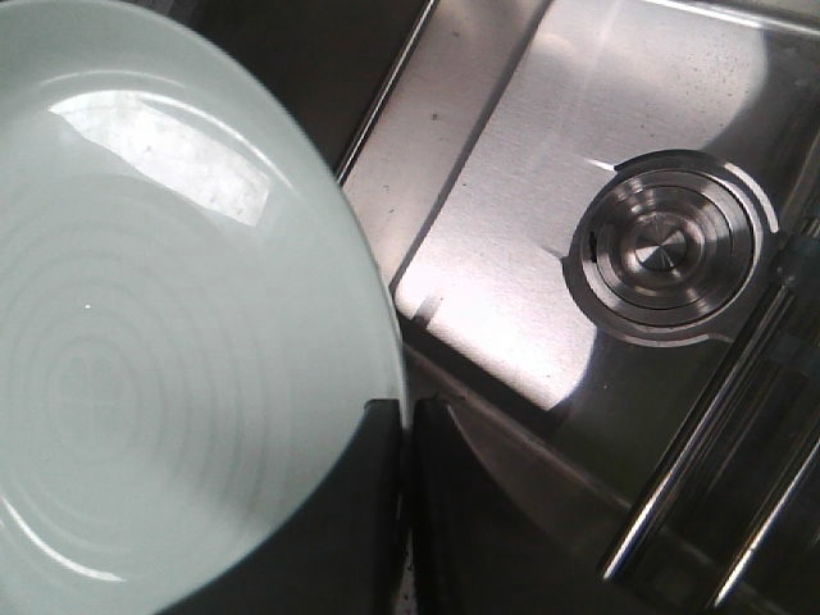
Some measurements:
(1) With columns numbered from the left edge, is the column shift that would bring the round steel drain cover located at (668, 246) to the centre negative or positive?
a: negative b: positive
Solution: a: negative
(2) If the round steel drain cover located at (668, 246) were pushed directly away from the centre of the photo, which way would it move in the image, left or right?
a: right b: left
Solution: a: right
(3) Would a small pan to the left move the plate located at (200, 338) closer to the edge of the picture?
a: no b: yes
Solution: a: no
